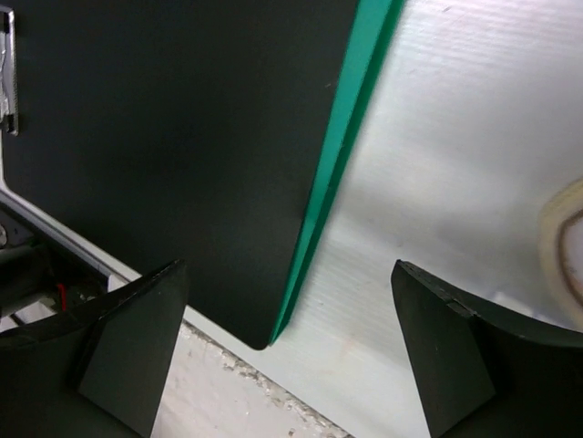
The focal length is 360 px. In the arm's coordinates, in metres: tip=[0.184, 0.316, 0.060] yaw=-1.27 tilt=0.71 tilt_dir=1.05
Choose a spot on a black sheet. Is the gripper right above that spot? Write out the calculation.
Black sheet: at (175, 116)
Spot straight below the gripper: (341, 224)
Gap right in the image ~ -0.107 m
Gap up in the image ~ 0.054 m
Image right, in the arm's axes = (cos(yaw), sin(yaw)) = (cos(-1.27), sin(-1.27)) = (0.296, -0.955)
Image up, in the arm's axes = (-sin(yaw), cos(yaw)) = (0.955, 0.296)
Move = gap right * image right + gap up * image up = -0.107 * (0.296, -0.955) + 0.054 * (0.955, 0.296) = (0.020, 0.118) m
Target = tip + move = (0.184, 0.316) + (0.020, 0.118) = (0.204, 0.434) m
Distance to move = sqrt(0.020**2 + 0.118**2) = 0.120 m
Lined up (within 0.02 m)? 0.120 >= 0.02, so no
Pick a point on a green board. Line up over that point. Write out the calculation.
Green board: at (377, 15)
Spot straight below the gripper: (341, 224)
Gap right in the image ~ 0.017 m
Gap up in the image ~ 0.097 m
Image right, in the arm's axes = (cos(yaw), sin(yaw)) = (cos(-1.27), sin(-1.27)) = (0.296, -0.955)
Image up, in the arm's axes = (-sin(yaw), cos(yaw)) = (0.955, 0.296)
Move = gap right * image right + gap up * image up = 0.017 * (0.296, -0.955) + 0.097 * (0.955, 0.296) = (0.098, 0.012) m
Target = tip + move = (0.184, 0.316) + (0.098, 0.012) = (0.282, 0.328) m
Distance to move = sqrt(0.098**2 + 0.012**2) = 0.099 m
Already lined up (within 0.02 m)? 0.099 >= 0.02, so no
